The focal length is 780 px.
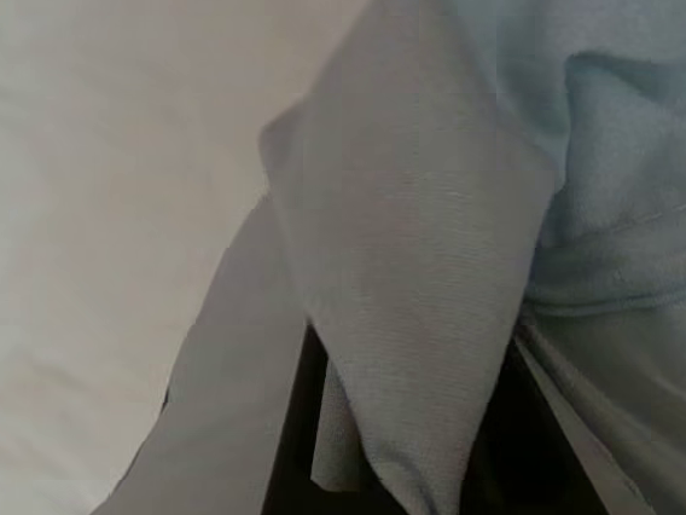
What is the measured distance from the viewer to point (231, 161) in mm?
475

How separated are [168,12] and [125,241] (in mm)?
148

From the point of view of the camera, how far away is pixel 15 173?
549 millimetres

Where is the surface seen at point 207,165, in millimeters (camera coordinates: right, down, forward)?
(-84, -56, 482)

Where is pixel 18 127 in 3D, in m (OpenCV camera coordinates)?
(-0.223, -0.089, 0.540)

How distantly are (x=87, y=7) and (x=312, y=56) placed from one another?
16.3 cm

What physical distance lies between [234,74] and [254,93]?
17mm

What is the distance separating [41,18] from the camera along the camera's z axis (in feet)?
1.697

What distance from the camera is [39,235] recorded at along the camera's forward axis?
0.548m

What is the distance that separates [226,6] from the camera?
1.508 feet

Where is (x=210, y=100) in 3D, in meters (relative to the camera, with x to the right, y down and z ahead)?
(-0.080, -0.093, 0.474)

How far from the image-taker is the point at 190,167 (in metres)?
0.487

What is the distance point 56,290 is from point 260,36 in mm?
236

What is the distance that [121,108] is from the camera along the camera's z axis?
0.502 m

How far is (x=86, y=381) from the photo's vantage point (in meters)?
0.551

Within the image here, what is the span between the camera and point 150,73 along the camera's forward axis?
489 millimetres
